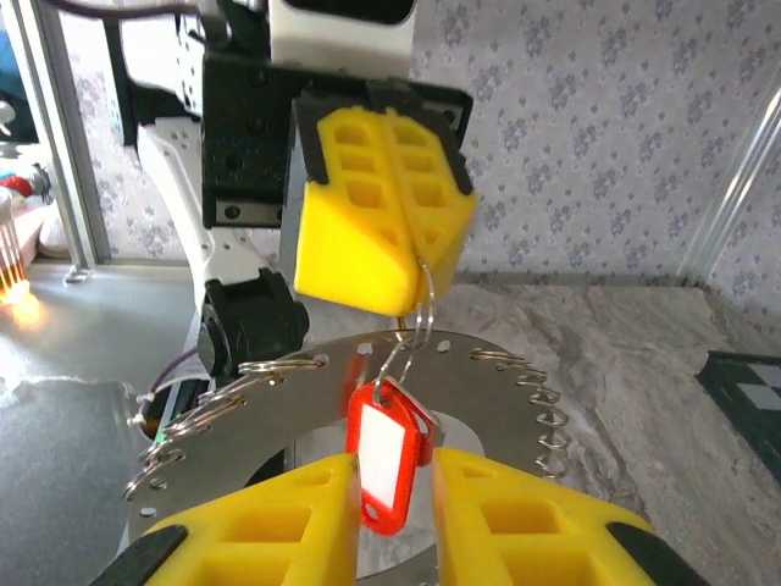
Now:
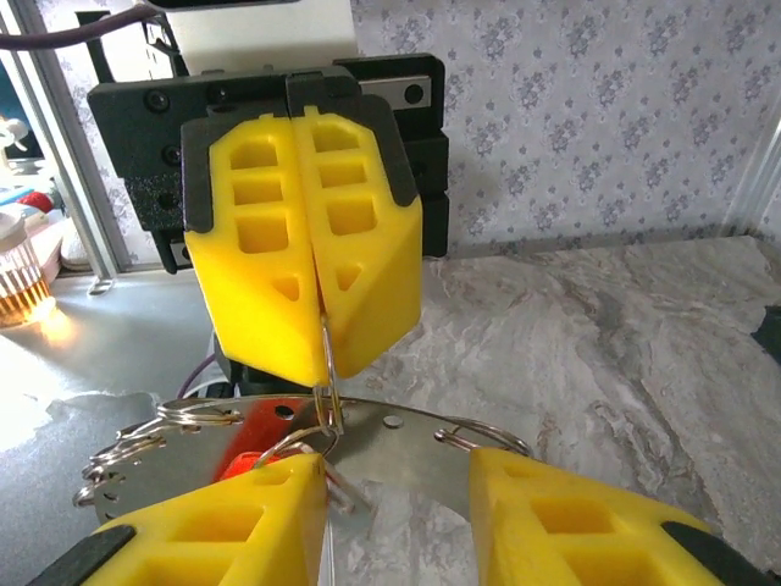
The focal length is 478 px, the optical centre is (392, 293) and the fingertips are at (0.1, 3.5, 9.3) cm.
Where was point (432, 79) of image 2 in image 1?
[463, 109]
